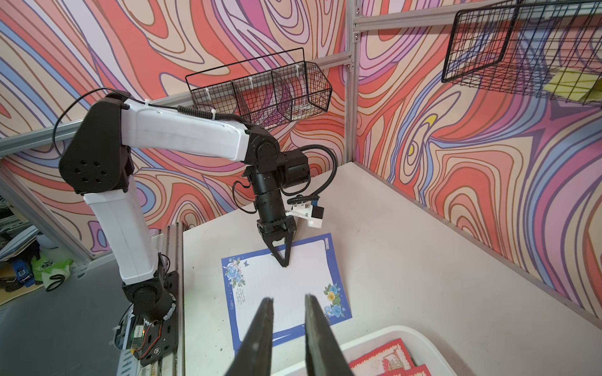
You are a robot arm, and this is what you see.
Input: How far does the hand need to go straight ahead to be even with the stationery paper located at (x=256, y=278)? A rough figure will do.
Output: about 288 mm
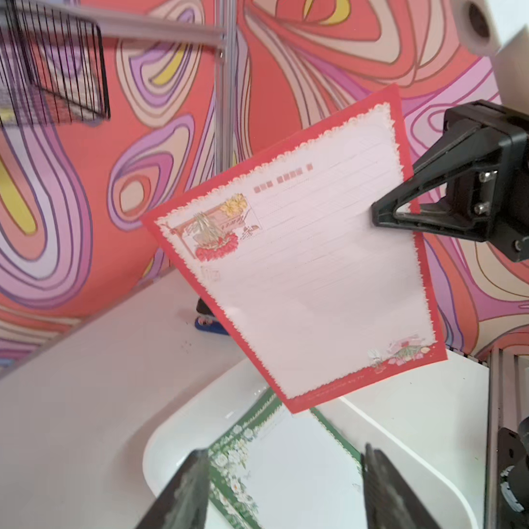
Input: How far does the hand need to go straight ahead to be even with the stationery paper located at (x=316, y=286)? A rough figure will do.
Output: about 162 mm
